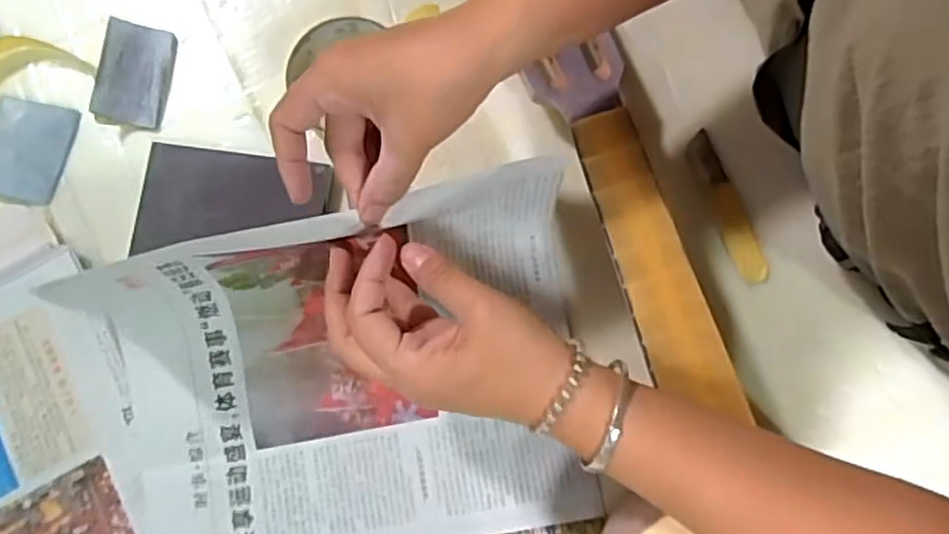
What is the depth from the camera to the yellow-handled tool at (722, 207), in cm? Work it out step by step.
Edge pixels: (695, 134), (759, 284)
Physical size across the line of sight ~ 10.5 cm
Apparent size = sqrt((759 - 695)**2 + (284 - 134)**2) = 163 px
Focal length ~ 710 px
Distance = focal length * physical size / apparent size = 710 * 10.5 / 163 = 45.7 cm
